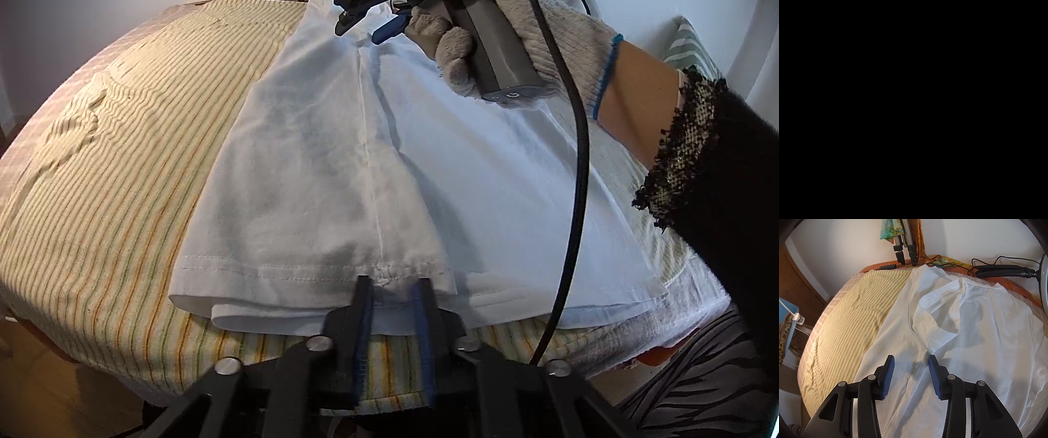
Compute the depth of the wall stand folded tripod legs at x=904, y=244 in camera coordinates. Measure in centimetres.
Its depth is about 22.8 centimetres.
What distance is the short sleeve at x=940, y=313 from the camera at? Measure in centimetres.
I'd say 15.5 centimetres.
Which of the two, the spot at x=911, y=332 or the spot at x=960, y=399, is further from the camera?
The spot at x=911, y=332 is farther.
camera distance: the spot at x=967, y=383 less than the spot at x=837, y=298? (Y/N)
Y
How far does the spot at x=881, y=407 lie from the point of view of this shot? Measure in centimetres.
Roughly 10.5 centimetres.
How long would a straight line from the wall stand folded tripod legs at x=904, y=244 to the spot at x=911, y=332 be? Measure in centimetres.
Best guess: 27.1 centimetres.
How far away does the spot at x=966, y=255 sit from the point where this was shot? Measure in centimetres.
I'd estimate 21.4 centimetres.
